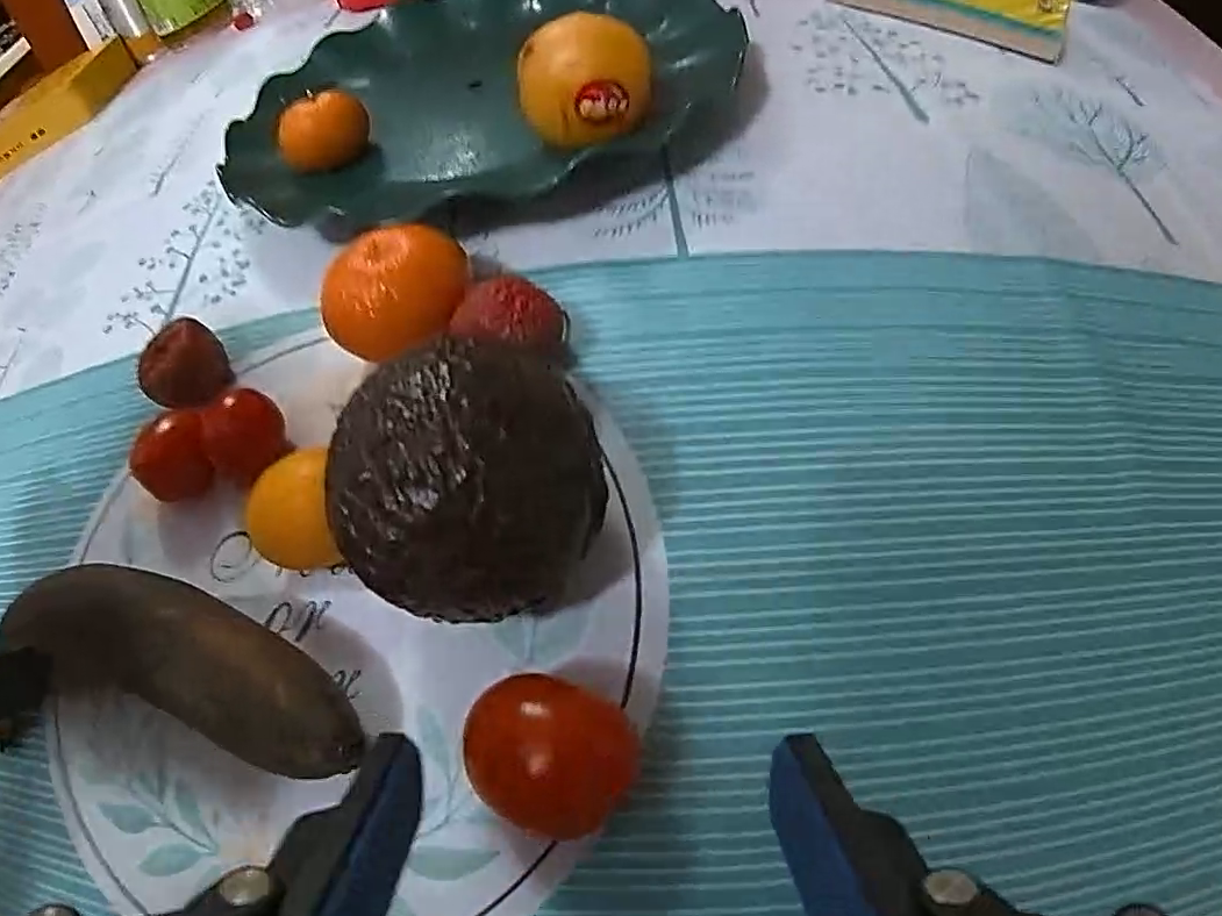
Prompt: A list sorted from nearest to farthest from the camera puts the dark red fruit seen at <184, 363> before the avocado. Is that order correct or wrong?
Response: wrong

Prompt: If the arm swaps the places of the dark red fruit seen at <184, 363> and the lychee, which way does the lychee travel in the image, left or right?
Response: left

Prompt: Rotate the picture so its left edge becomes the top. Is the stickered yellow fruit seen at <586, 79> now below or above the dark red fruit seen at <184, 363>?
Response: below

